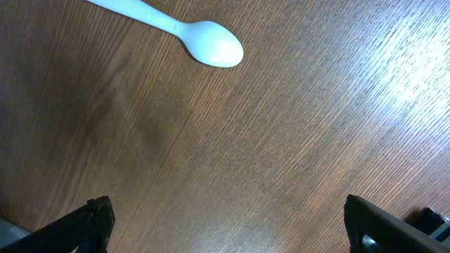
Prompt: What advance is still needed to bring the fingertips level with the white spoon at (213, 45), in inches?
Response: Around 5.1 in forward.

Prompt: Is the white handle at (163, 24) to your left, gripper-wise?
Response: Yes

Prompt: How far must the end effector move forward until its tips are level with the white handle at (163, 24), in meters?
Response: About 0.142 m.

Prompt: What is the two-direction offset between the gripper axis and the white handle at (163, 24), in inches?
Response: Shift 2.1 in left and 2.7 in up.

